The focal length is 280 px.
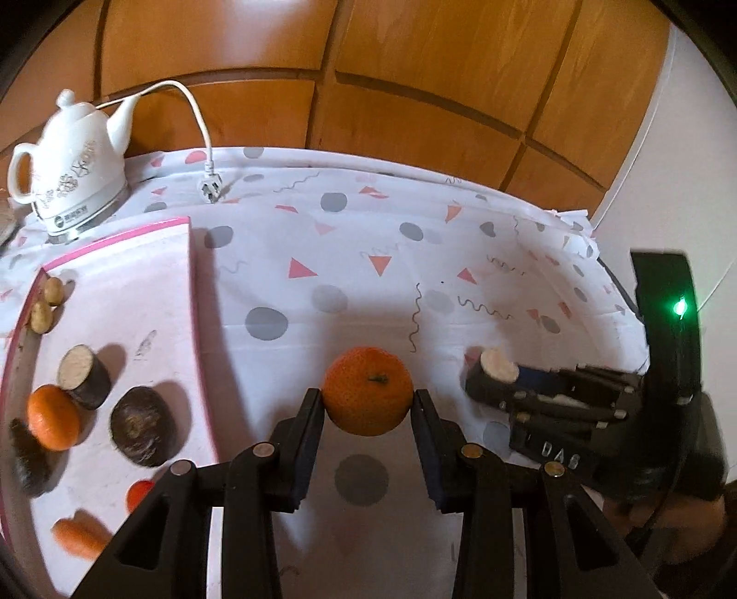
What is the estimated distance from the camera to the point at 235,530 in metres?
0.04

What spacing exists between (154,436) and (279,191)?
1.016ft

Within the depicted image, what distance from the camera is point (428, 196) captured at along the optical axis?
40.8 centimetres

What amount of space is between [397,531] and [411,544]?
0.01 meters

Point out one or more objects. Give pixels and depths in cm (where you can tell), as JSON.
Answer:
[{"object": "orange", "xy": [367, 390], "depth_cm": 10.2}, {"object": "pink tray", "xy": [154, 288], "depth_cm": 18.3}, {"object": "white kettle", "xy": [74, 178]}, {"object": "cut dark cylinder", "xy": [84, 377]}, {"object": "carrot", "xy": [78, 537]}]

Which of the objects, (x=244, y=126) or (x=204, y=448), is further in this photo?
(x=244, y=126)

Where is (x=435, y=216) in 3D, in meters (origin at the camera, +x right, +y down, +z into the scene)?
(0.094, -0.139, 0.354)

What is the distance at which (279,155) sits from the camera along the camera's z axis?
1.157 ft

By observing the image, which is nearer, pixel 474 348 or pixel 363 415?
pixel 363 415

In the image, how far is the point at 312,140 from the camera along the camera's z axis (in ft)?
1.22

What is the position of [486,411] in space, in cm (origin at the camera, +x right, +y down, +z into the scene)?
(9.1, 6.8, 19.1)

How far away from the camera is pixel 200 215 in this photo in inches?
9.43

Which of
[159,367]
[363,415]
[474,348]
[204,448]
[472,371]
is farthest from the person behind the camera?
[474,348]

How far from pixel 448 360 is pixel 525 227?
0.34 metres

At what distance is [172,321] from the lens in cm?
17.0

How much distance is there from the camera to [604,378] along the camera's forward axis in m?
0.14

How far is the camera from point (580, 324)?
12.26 inches

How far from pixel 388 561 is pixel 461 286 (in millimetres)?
258
